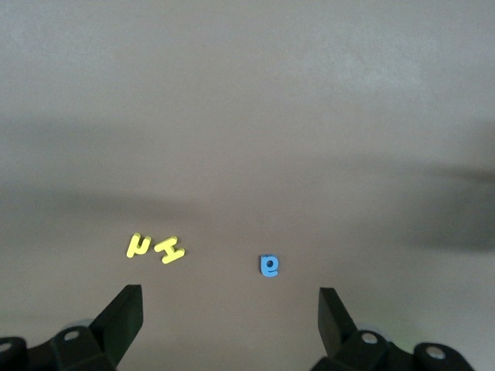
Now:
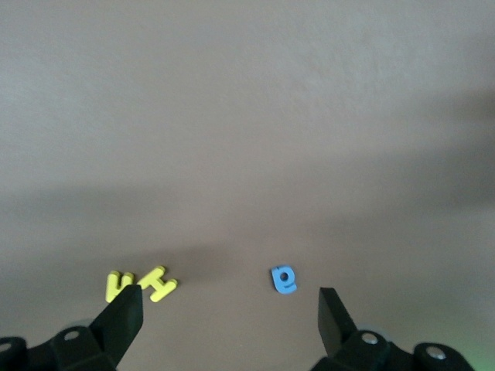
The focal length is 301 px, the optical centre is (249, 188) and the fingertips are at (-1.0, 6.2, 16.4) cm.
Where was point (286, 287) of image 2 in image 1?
[269, 271]
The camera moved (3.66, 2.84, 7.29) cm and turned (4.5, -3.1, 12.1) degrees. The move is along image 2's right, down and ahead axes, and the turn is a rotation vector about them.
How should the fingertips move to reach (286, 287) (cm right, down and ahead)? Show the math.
In image 1: (269, 271)
Lens distortion: small
With the camera's turn undone = (269, 271) rotated by (-4.5, 3.1, -12.1) degrees = (306, 289)
Shift in x = 306 - 286 = 20 px
Pixels from centre = 306 - 249 = 57 px
Depth = (focal length * move right - pixels from centre * move ahead) / shift = (301 * 3.66 - 57 * 7.29) / 20 = (1101.66 - 415.53) / 20 = 686.13 / 20 = 34.3 cm
Right of the camera = (x - centre x) * depth / focal length = (286 - 249) * 34.3 / 301 = 4.2 cm
Down from the camera = (y - centre y) * depth / focal length = (287 - 188) * 34.3 / 301 = 11.3 cm
Offset = (right, down, depth) - fingertips = (4.2, 11.3, 34.3) - (-1.0, 6.2, 16.4) = (5.2, 5.1, 17.9) cm
Between the fingers? no
